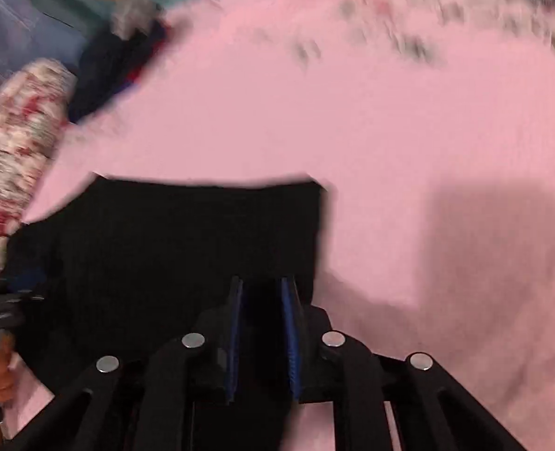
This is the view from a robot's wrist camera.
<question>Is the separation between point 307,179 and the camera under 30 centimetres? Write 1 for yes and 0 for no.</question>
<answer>1</answer>
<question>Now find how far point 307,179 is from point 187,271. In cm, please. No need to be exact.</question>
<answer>9 centimetres</answer>
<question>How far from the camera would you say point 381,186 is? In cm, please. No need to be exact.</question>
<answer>15 centimetres</answer>
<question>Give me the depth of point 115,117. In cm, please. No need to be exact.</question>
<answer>37 centimetres</answer>
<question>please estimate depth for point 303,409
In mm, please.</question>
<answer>114 millimetres</answer>
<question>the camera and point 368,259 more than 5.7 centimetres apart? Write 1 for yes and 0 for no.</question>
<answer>1</answer>
